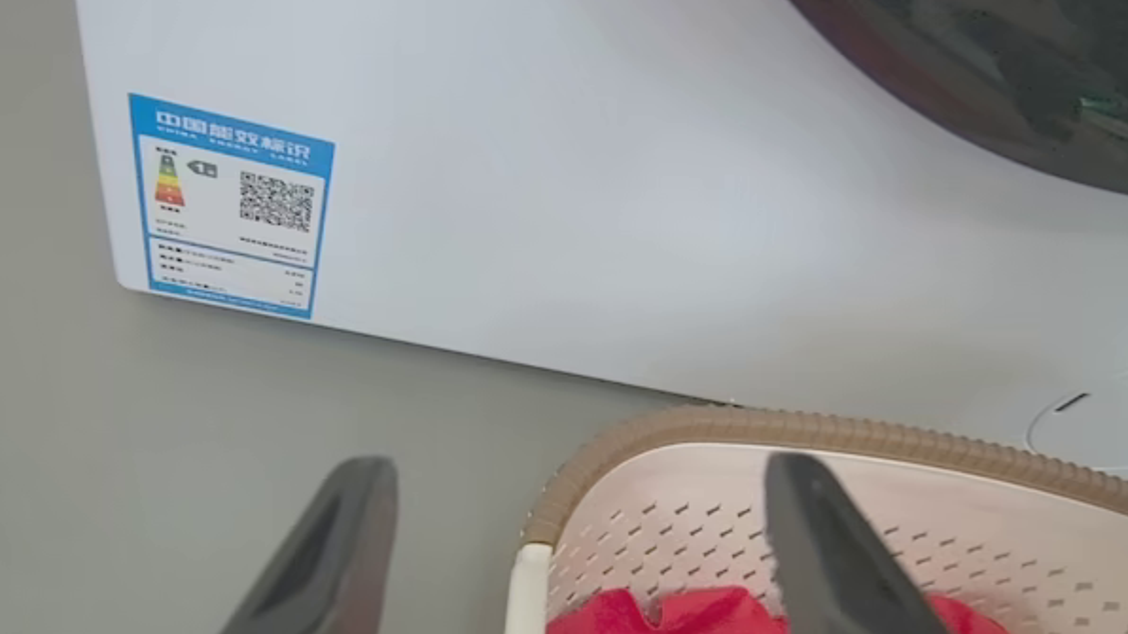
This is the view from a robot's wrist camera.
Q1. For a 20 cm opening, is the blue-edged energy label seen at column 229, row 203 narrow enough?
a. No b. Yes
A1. b

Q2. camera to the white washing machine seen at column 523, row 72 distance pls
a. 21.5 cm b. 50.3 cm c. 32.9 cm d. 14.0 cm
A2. c

